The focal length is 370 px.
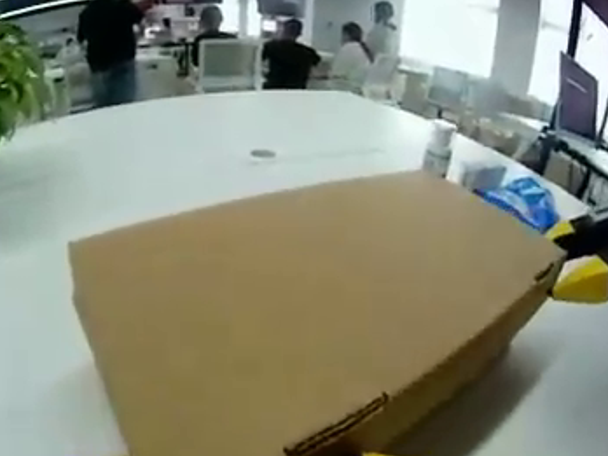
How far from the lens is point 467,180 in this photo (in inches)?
20.02

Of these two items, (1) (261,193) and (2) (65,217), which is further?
(1) (261,193)

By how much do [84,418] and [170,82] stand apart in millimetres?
3119

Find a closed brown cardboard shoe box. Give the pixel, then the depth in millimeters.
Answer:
(294, 318), 133 millimeters

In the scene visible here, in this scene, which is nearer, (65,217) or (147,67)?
(65,217)

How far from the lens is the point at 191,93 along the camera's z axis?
2.804 meters

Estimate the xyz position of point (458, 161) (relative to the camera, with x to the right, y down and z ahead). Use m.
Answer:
(0.328, -0.150, 0.730)

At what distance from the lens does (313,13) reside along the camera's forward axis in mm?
5937

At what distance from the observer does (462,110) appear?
4.397 m

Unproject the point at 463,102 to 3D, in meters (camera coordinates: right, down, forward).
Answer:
(2.123, -1.714, 4.365)

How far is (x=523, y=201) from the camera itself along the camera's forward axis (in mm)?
454

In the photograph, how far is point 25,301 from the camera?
244 millimetres

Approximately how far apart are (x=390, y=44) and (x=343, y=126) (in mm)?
2895

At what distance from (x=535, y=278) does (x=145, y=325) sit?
0.207 m

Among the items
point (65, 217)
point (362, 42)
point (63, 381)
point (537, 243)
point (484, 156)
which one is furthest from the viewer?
point (362, 42)

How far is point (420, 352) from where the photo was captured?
12.7cm

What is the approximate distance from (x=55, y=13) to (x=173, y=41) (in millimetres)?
3829

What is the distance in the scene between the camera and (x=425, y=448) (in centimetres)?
18.7
